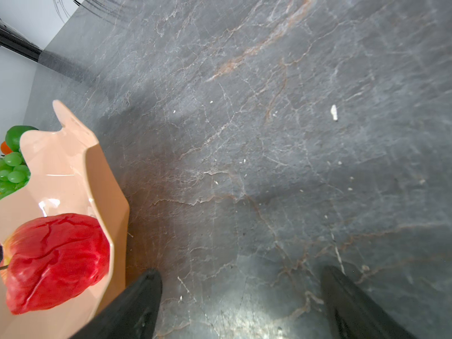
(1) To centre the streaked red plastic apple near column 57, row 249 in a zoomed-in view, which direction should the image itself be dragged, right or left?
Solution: right
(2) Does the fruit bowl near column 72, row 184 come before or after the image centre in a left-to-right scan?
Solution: before
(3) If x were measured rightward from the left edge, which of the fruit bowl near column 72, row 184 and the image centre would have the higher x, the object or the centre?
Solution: the centre
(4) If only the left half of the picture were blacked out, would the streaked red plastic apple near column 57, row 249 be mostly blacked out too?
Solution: yes
